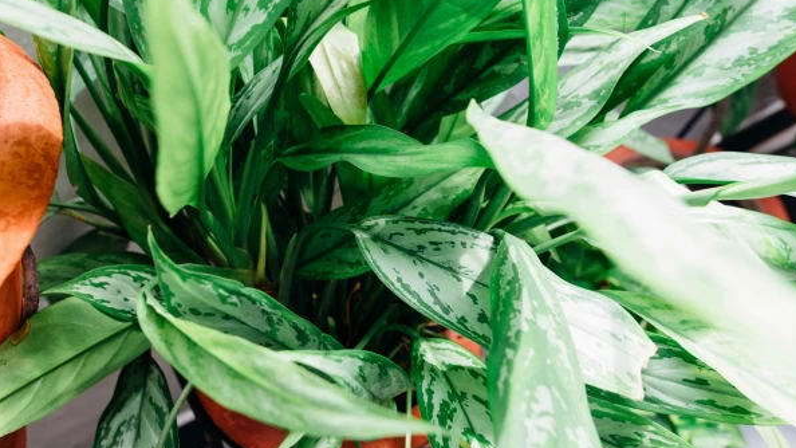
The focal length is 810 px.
**How wide is the green leaf located at (464,294), for grasping purposes? Use centimeters. Round it. Leave out the unit.**
5

**The green leaf located at (464,294): how long? Use centimeters. Round it. Leave out the unit.**
18

